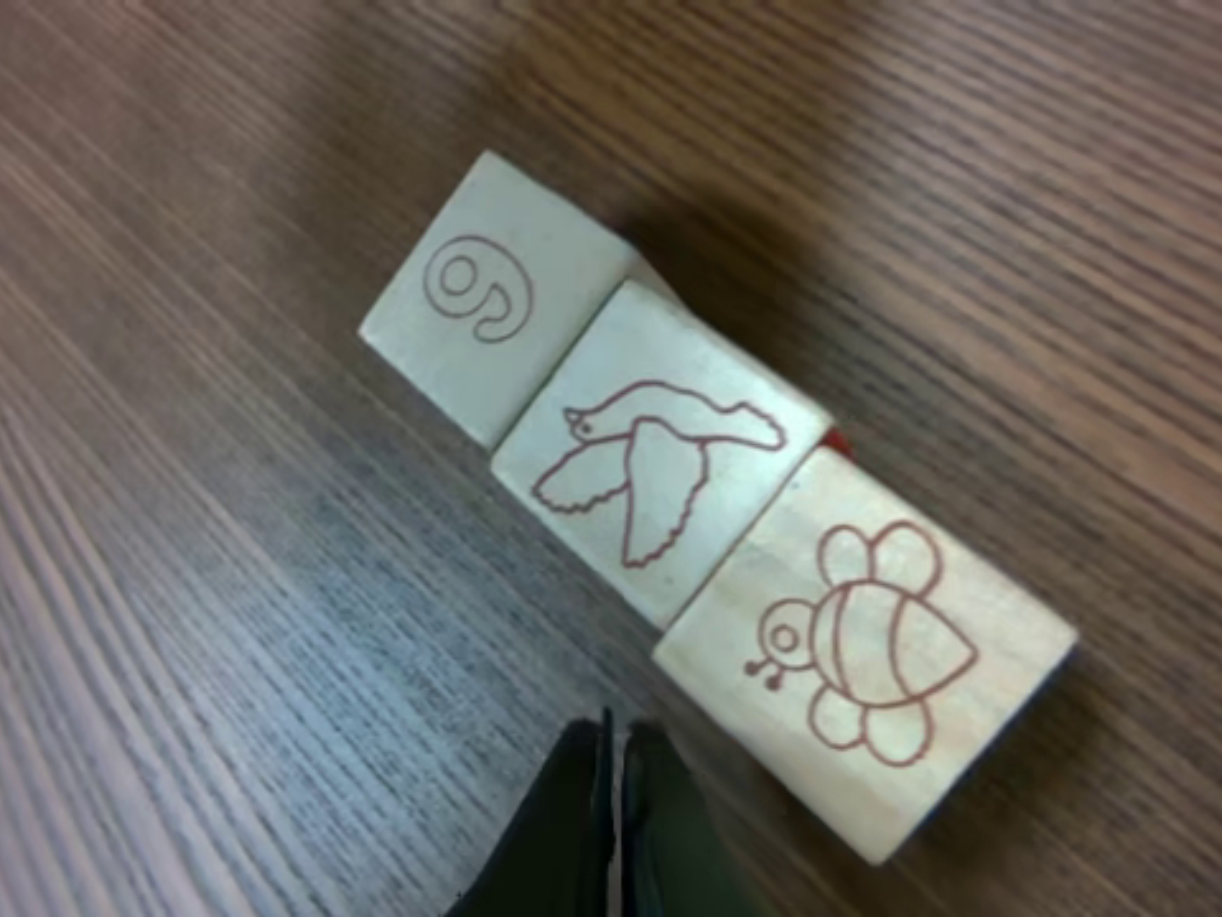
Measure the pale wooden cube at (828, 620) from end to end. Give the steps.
Physical size ≈ 3.0 cm
Opposite edges: (738, 542), (978, 751)
Apparent size = √((978 − 738)² + (751 − 542)²) = 318 px
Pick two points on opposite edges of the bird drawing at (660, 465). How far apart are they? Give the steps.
Physical size ≈ 1.6 cm
Opposite edges: (602, 400), (694, 502)
Apparent size = √((694 − 602)² + (502 − 400)²) = 137 px
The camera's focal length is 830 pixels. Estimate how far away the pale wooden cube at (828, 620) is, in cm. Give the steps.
Distance = focal length × physical size ÷ apparent size = 830 × 3.0 ÷ 318 = 7.8 cm
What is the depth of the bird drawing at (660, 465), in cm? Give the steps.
Distance = focal length × physical size ÷ apparent size = 830 × 1.6 ÷ 137 = 9.7 cm
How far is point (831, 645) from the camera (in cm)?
8.2
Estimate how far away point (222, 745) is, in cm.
14.5
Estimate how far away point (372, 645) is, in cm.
13.7
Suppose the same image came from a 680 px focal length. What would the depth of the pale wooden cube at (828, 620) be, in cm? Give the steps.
Distance = focal length × physical size ÷ apparent size = 680 × 3.0 ÷ 318 = 6.4 cm
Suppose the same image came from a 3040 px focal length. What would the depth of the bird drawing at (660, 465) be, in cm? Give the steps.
Distance = focal length × physical size ÷ apparent size = 3040 × 1.6 ÷ 137 = 35.5 cm
